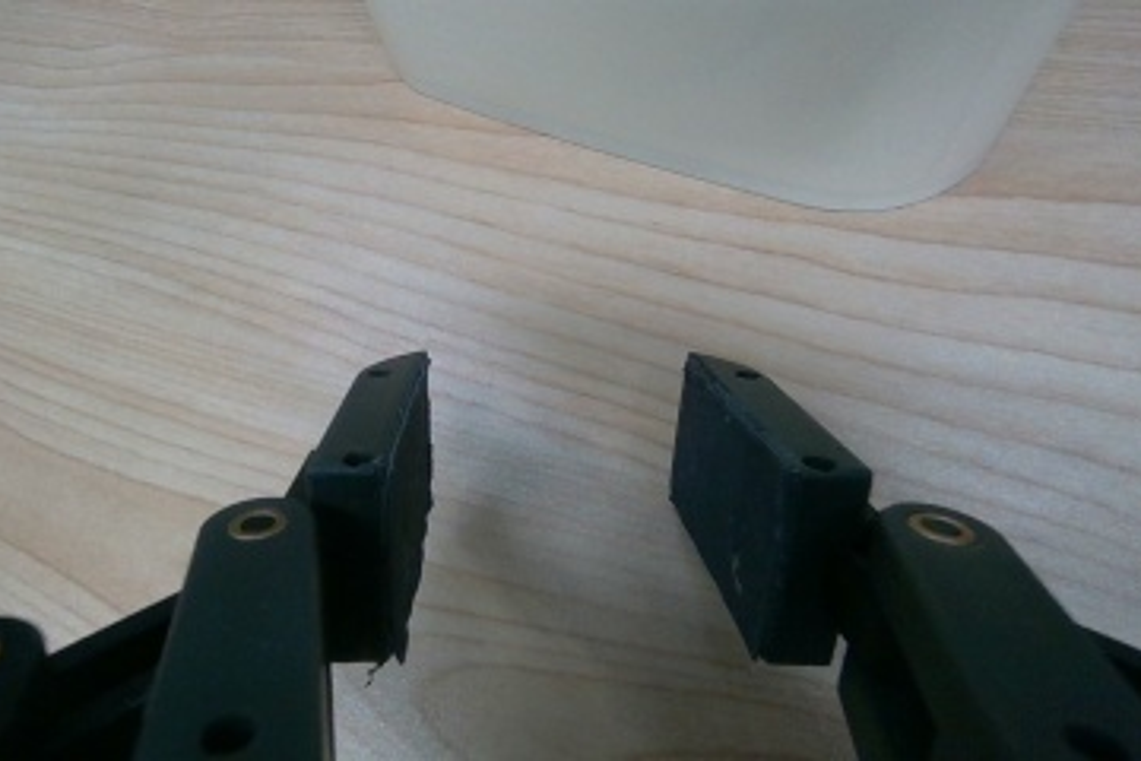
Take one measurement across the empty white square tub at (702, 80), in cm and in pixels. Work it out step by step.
Physical size ≈ 11.2 cm
Edge pixels: (448, 104), (1015, 104)
Size in the image = 1015 - 448 = 567 px
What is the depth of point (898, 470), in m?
0.104
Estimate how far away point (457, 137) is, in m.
0.162
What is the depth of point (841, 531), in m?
0.068
